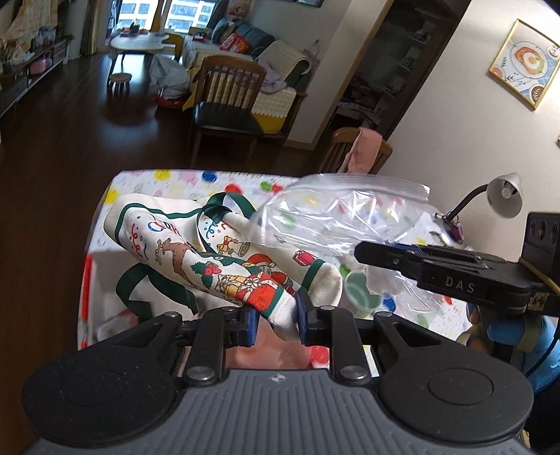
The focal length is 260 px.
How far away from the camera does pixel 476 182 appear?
0.890 m

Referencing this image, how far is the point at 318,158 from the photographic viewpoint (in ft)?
7.981

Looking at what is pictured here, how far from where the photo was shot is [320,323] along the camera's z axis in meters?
0.098

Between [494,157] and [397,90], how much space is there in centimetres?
234.6

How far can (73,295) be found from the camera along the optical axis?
904mm

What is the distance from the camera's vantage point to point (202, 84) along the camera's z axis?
4.877 feet

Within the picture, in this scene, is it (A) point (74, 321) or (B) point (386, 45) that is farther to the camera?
(B) point (386, 45)

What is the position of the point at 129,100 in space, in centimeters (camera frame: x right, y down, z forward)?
(-148.7, -133.5, 208.5)

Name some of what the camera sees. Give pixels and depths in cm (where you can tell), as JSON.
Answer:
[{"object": "table", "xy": [182, 182], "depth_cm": 56.9}, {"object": "small desk lamp", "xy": [504, 194]}]

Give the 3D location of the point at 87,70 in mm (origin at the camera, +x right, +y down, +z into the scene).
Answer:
(-2575, -2219, 2313)

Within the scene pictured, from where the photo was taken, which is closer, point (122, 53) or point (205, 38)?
point (122, 53)

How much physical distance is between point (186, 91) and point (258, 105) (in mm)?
810

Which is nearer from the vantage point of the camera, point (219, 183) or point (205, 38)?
point (219, 183)

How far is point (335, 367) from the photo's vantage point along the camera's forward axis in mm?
62

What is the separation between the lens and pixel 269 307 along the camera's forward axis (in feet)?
0.383

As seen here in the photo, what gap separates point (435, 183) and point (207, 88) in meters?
1.521

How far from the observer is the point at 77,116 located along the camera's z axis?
65.80 inches

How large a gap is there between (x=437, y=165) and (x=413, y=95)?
5.730 feet
